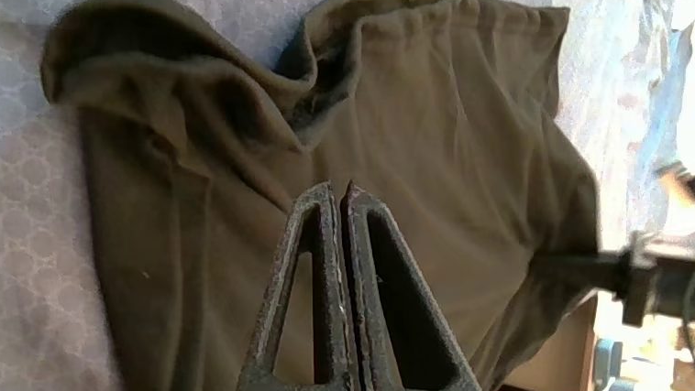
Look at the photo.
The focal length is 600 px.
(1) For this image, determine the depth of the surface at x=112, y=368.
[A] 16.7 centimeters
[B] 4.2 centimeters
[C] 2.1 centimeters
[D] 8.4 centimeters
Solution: A
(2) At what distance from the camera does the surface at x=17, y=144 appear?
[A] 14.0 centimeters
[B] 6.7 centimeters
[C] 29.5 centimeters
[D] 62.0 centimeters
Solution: A
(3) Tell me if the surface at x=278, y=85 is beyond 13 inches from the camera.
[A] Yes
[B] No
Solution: B
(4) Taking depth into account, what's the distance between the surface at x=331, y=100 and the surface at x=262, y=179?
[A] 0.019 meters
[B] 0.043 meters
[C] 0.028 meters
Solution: B
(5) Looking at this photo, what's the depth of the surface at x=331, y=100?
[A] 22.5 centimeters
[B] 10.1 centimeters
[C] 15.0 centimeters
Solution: A
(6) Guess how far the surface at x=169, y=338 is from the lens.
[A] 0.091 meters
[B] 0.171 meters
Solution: B
